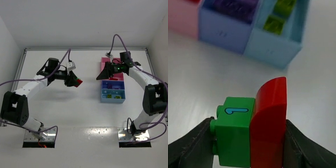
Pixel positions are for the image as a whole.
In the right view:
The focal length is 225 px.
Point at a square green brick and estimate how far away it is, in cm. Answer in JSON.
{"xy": [232, 138], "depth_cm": 12.7}
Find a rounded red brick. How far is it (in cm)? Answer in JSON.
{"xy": [268, 131], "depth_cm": 12.2}
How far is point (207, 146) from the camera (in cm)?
12.4
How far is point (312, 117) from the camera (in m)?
0.359
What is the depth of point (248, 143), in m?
0.127
